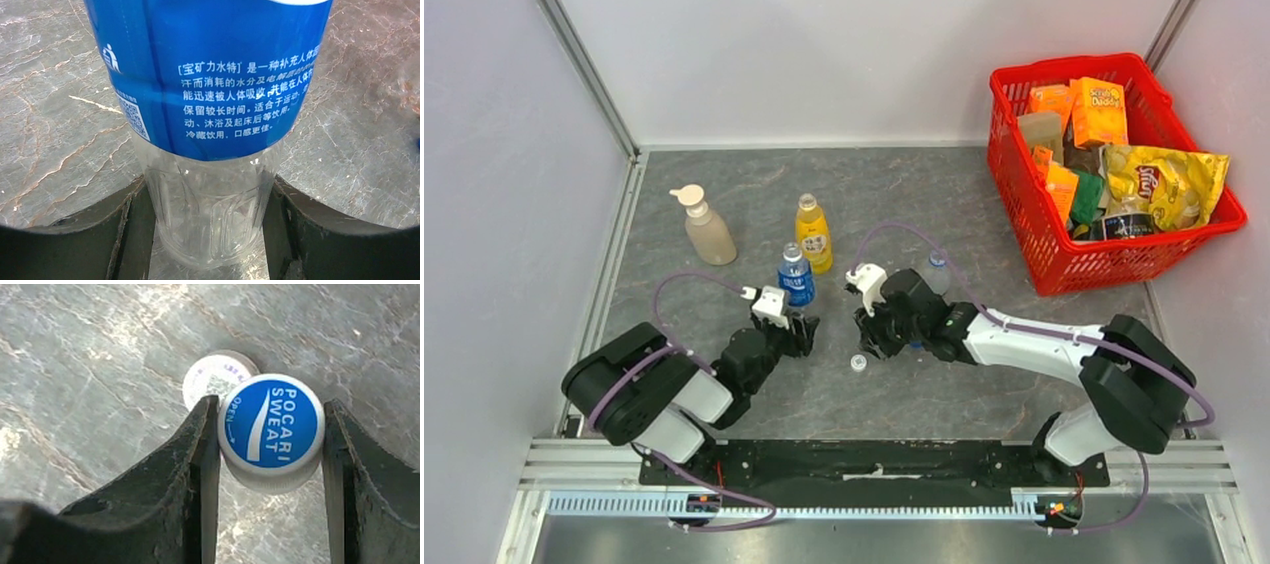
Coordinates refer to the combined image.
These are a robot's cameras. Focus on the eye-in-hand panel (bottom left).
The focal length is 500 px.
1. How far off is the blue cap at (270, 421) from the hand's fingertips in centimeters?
1.6 cm
